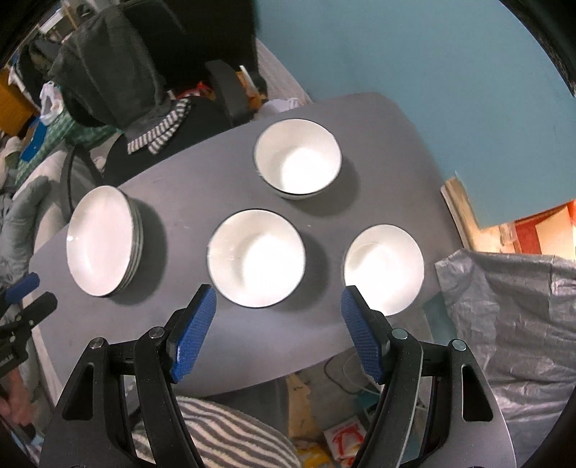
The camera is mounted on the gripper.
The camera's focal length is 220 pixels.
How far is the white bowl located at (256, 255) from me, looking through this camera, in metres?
Roughly 0.278 metres from the viewpoint.
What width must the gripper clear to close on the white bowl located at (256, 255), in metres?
roughly 0.106 metres
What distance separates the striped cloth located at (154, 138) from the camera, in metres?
Roughly 0.534 metres.
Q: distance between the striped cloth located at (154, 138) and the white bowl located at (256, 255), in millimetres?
Roughly 519 millimetres.
